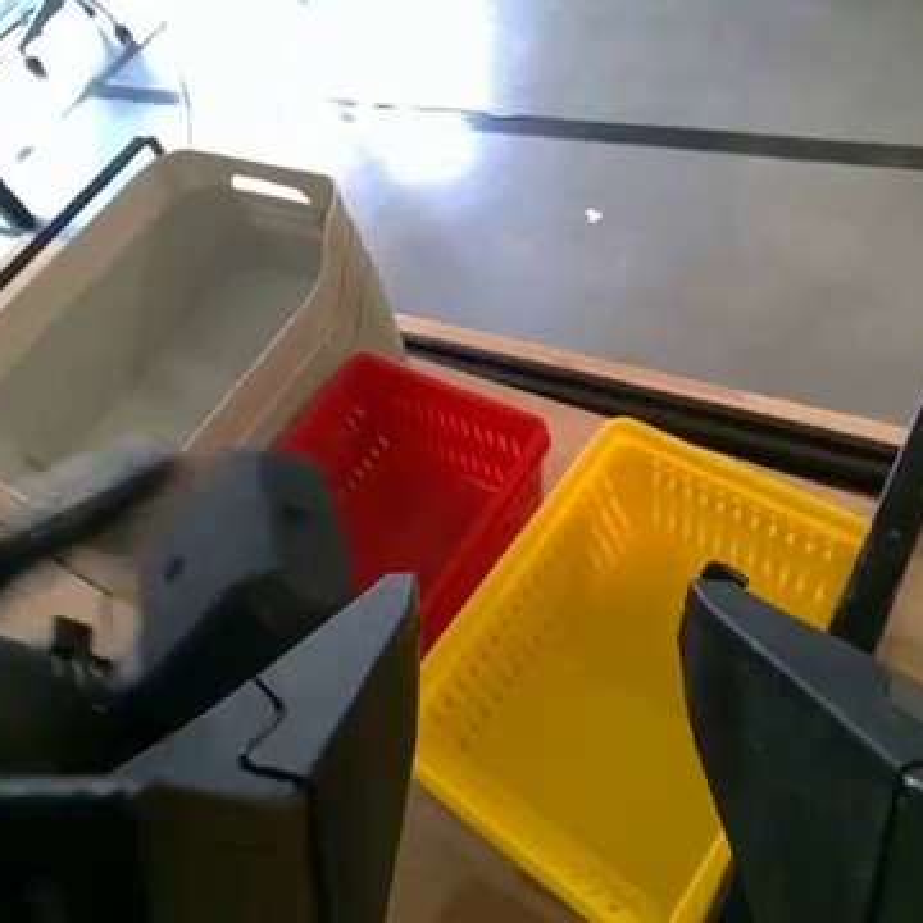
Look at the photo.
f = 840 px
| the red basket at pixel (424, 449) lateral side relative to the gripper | Left |
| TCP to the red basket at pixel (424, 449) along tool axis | 12.2 inches |
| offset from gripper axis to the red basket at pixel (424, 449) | 1.6 inches to the left, then 3.5 inches down |
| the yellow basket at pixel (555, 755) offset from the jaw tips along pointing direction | 7.8 inches |
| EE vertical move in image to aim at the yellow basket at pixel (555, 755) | Down |
